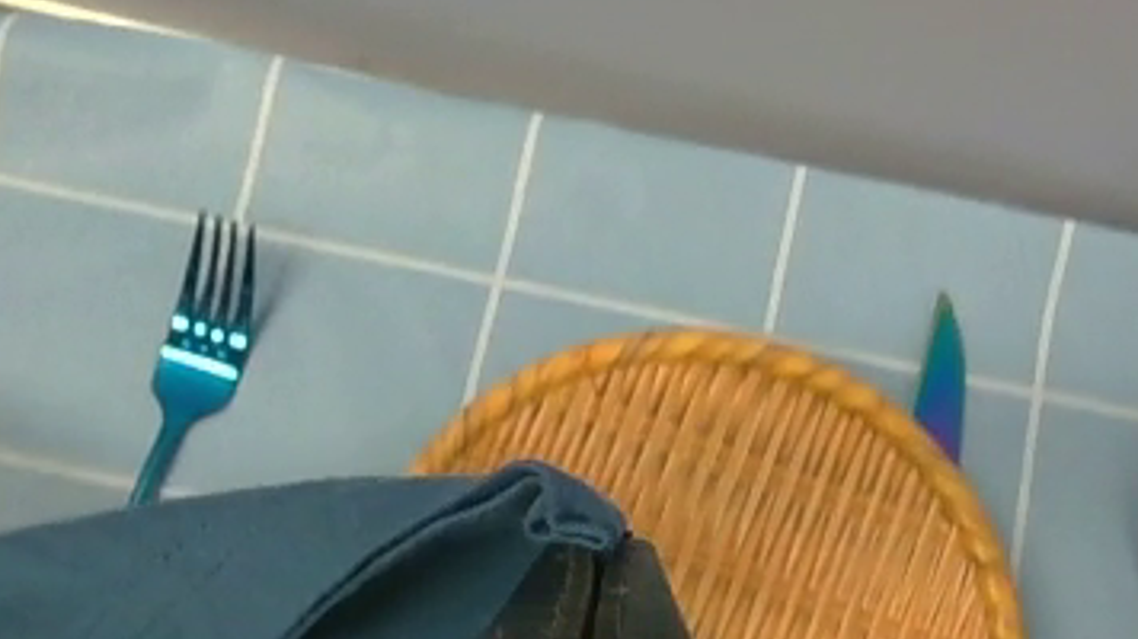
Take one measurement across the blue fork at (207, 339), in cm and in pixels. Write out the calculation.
Real size ~ 7.5 cm
Edges: (168, 474), (241, 226)
Size in the image = sqrt((241 - 168)**2 + (474 - 226)**2) = 259 px
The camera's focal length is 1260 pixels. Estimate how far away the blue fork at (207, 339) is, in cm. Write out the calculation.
Distance = focal length * real size / size in the image = 1260 * 7.5 / 259 = 36.5 cm
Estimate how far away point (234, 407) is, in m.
0.36
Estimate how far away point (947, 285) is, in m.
0.38
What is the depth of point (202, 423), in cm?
36.3
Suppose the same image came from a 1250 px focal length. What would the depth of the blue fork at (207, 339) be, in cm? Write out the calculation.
Distance = focal length * real size / size in the image = 1250 * 7.5 / 259 = 36.2 cm
